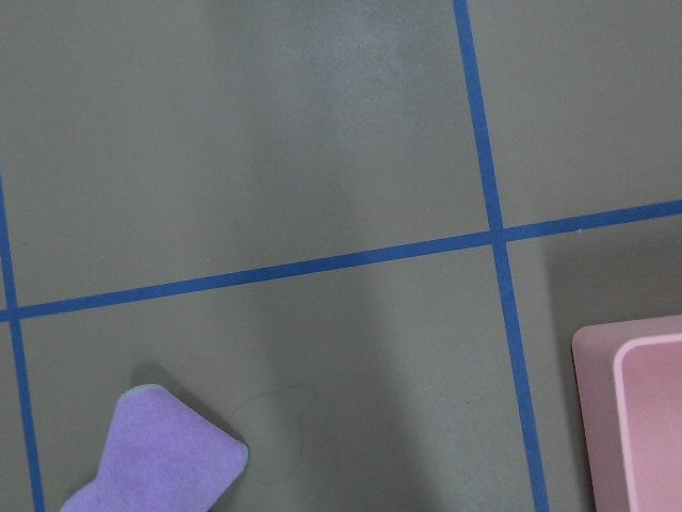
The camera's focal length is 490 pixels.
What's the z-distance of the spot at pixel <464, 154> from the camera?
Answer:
366 mm
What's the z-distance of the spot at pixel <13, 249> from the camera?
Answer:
417 mm
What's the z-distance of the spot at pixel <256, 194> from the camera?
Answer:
388 mm
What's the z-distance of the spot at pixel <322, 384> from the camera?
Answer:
380 mm
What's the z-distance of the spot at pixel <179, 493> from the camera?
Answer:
356 mm
